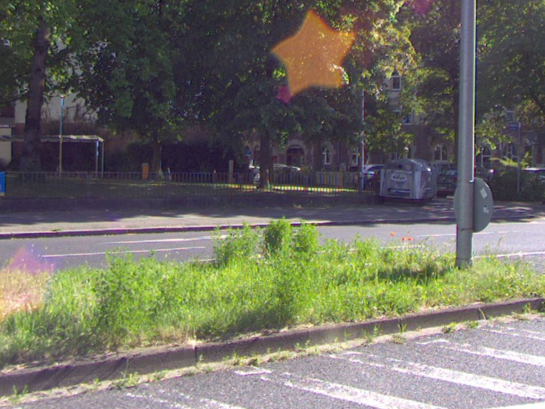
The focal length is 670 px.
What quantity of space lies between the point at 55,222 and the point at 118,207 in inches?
152

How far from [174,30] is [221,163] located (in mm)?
17298

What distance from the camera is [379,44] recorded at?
2531 centimetres

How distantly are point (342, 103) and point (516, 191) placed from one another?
9.37 m

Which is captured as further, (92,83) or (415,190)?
(92,83)

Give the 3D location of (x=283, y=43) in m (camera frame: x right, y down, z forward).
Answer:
(0.36, -5.41, 23.27)

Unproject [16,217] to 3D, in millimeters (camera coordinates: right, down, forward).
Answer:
(-6267, 331, 15848)

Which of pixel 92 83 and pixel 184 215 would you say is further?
pixel 92 83

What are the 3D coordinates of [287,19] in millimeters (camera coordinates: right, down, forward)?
(498, -6198, 23214)

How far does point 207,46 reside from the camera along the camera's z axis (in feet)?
78.8

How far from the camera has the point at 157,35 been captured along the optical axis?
24761 mm

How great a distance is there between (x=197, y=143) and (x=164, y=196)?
20667 millimetres

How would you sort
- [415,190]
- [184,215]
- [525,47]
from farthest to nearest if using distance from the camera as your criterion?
[525,47]
[415,190]
[184,215]

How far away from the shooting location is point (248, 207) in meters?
20.1

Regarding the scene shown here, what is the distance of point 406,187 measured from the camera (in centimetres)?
2487

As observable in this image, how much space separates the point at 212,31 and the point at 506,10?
44.0 ft

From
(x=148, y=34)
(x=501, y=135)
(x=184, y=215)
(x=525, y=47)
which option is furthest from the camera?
(x=501, y=135)

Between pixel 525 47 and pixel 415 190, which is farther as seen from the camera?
pixel 525 47

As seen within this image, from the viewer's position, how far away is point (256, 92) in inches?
895

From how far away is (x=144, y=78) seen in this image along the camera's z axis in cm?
2552

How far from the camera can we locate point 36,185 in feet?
66.2

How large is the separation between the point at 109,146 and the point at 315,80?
81.5 ft

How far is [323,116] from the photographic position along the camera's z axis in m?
24.0
